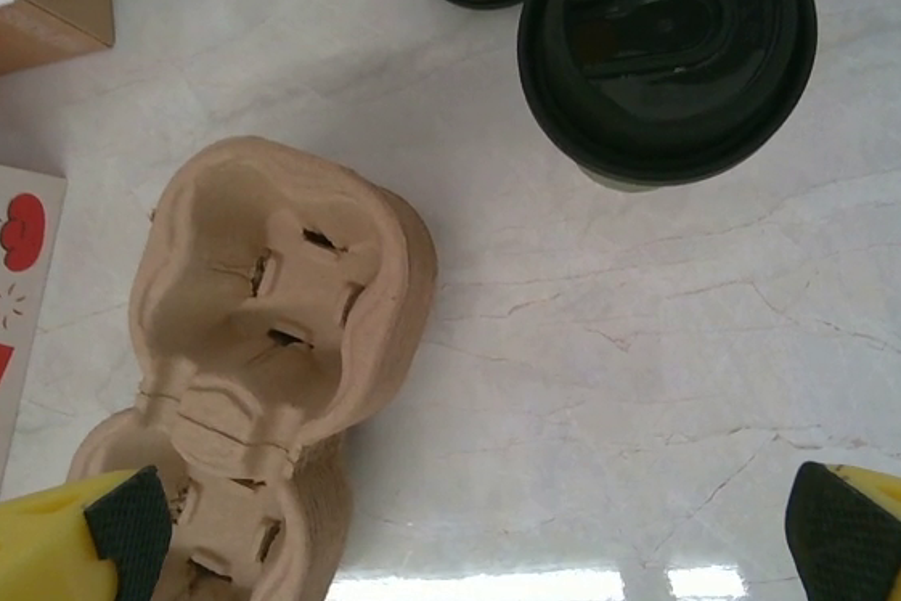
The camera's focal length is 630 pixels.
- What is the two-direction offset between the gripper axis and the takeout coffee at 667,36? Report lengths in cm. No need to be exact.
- Go 6cm to the right and 5cm up.
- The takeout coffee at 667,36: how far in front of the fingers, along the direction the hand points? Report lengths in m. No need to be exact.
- 0.12m forward.
